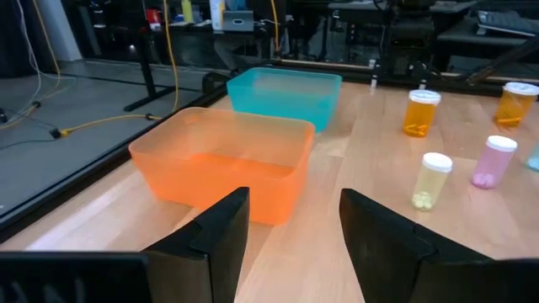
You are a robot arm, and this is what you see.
- With respect to the gripper's fingertips, which is closer: the orange bin at column 214, row 151 or the white bottle cap at column 424, row 96?
- the orange bin
- Answer right or left: where is the teal bin at column 270, row 92 relative to the white bottle cap at column 424, row 96 in the photo?
- left
- Looking from the teal bin at column 270, row 92 in the image, is the orange bin at column 214, row 151 up or down?
- down
- Is it true that advancing the gripper 50cm would make its fingertips overshoot the teal bin at column 270, row 92?
- yes
